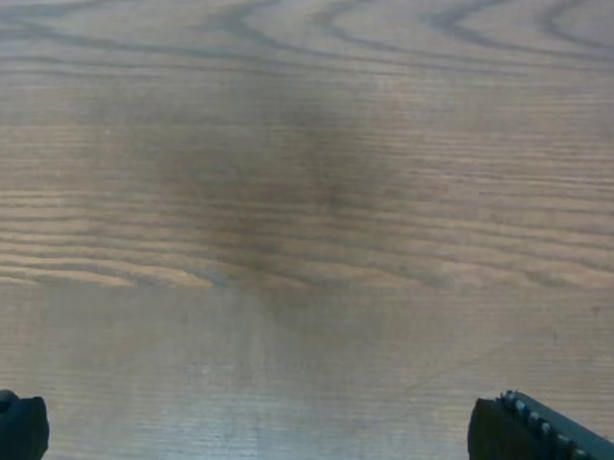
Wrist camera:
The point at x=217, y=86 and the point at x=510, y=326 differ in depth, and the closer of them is the point at x=510, y=326.
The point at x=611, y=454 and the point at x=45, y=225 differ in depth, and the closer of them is the point at x=611, y=454.
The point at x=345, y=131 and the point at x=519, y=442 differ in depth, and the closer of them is the point at x=519, y=442.
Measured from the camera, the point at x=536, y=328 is 38.4 cm away.
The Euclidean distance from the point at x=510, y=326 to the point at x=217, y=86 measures 30.9 cm.
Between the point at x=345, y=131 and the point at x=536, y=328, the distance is 21.4 cm.
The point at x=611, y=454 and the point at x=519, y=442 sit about 1.3 cm from each other.
